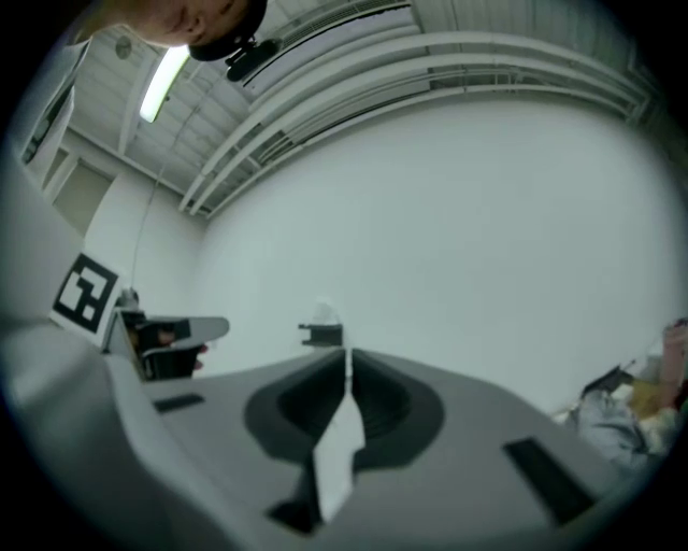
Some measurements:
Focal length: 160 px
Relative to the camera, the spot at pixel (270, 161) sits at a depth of 54.6 inches.
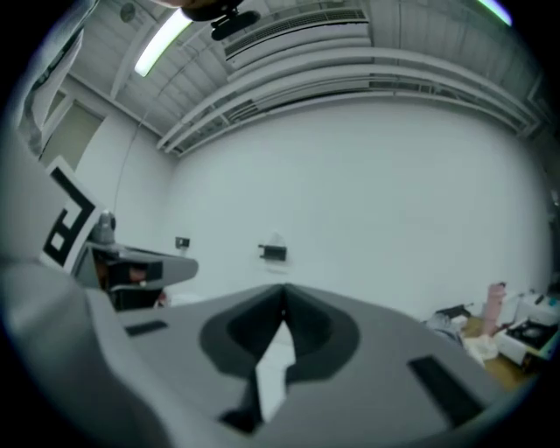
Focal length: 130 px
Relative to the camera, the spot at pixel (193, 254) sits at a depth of 48.4 inches.
